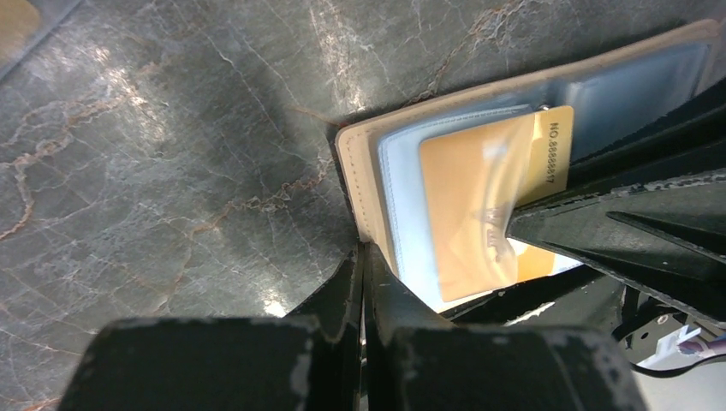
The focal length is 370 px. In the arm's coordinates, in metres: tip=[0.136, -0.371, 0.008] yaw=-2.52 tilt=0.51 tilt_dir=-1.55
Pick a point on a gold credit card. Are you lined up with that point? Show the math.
Gold credit card: at (479, 205)
Going straight down, the gripper lands at: (362, 249)
Gap right in the image ≈ 0.044 m
Gap up in the image ≈ 0.019 m
Image right, in the arm's axes = (cos(yaw), sin(yaw)) = (cos(-2.52), sin(-2.52)) = (-0.813, -0.582)
Image up, in the arm's axes = (-sin(yaw), cos(yaw)) = (0.582, -0.813)
Move = gap right × image right + gap up × image up = 0.044 × (-0.813, -0.582) + 0.019 × (0.582, -0.813) = (-0.025, -0.041) m
Goal = tip + move = (0.136, -0.371) + (-0.025, -0.041) = (0.111, -0.412) m
Length of the move = √((-0.025)² + (-0.041)²) = 0.048 m
Lined up (within 0.02 m)? 0.048 ≥ 0.02, so no
